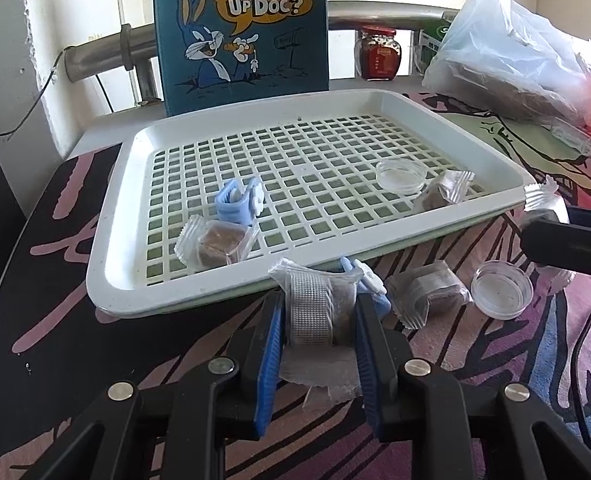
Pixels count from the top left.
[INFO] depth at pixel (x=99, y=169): 320 mm
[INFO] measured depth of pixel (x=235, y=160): 293 mm
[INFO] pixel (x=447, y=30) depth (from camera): 476 mm
